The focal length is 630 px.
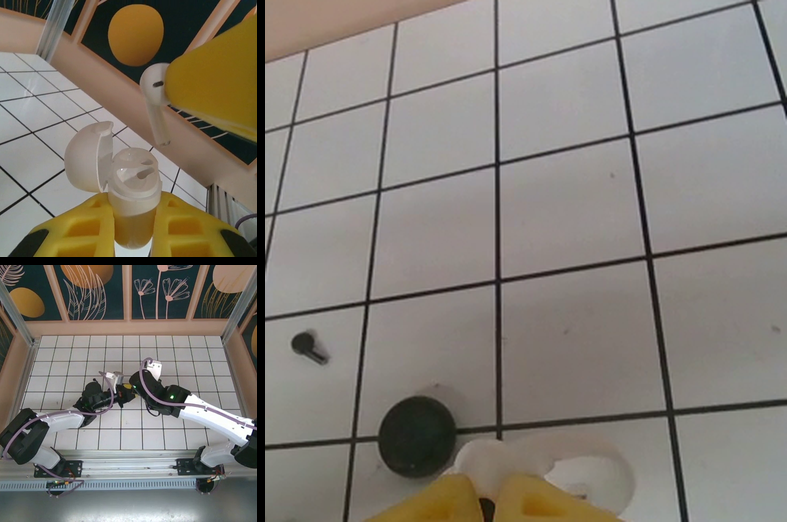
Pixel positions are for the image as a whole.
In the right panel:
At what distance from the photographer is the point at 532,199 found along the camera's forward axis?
1.475 ft

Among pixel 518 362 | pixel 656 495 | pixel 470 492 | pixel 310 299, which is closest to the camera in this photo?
pixel 470 492

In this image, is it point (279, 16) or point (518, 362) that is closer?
point (518, 362)

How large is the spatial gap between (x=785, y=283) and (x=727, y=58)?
0.182m

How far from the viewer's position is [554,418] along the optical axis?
0.367 m

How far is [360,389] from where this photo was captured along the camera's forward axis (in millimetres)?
412

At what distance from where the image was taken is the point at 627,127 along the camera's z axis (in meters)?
0.456

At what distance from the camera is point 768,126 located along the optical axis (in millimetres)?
423

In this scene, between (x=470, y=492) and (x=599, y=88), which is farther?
(x=599, y=88)

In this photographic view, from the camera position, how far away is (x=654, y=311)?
1.256 feet

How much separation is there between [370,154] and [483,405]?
0.811ft

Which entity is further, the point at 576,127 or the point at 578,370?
the point at 576,127

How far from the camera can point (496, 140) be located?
0.486 metres

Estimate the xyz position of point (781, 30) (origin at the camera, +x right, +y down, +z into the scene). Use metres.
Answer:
(0.178, -0.161, 0.459)

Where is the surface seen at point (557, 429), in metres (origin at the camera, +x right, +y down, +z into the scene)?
(0.018, 0.098, 0.363)

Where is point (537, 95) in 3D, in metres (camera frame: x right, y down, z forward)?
(0.008, -0.128, 0.496)

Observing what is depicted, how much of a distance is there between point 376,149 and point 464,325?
192 mm

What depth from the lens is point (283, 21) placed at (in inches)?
23.48

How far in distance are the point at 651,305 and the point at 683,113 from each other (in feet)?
0.484

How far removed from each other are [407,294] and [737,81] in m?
0.273

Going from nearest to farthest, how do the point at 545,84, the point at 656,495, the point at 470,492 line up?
the point at 470,492 < the point at 656,495 < the point at 545,84

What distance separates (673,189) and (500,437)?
7.64 inches

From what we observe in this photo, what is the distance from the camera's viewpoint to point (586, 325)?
1.280 feet
